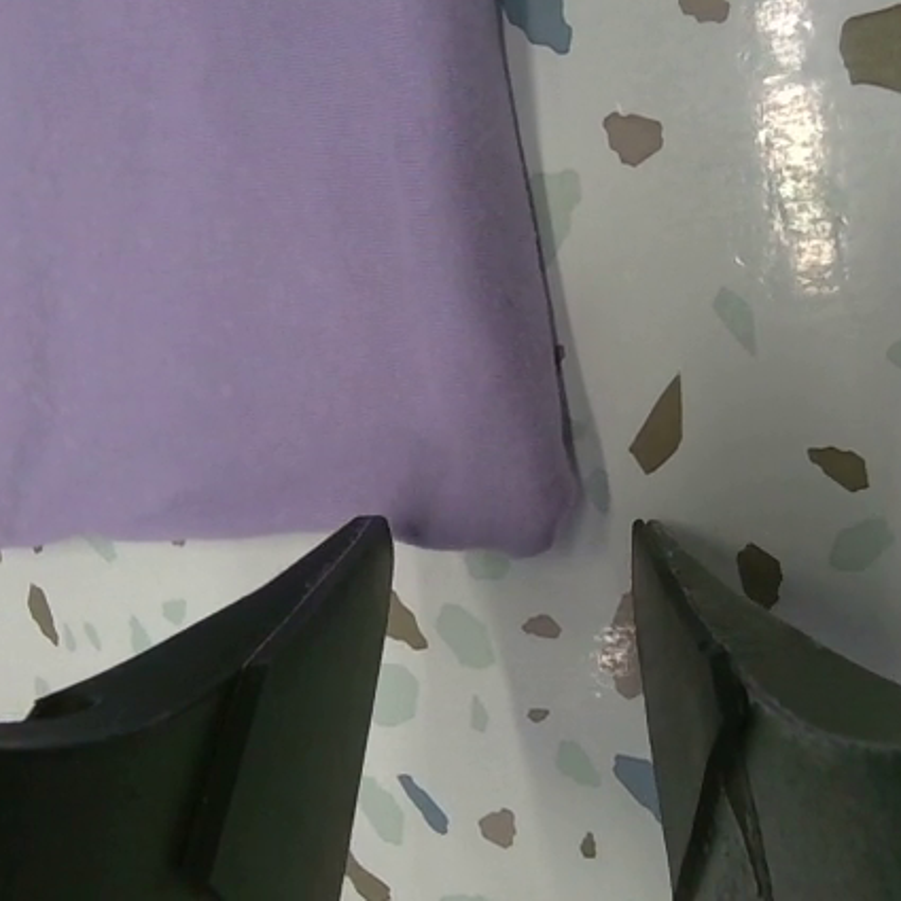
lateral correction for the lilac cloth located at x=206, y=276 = Left: 7.2 centimeters.
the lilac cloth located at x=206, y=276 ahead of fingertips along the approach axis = 6.7 centimeters.
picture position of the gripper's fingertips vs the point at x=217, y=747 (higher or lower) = Higher.
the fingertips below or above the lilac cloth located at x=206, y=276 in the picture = Below.
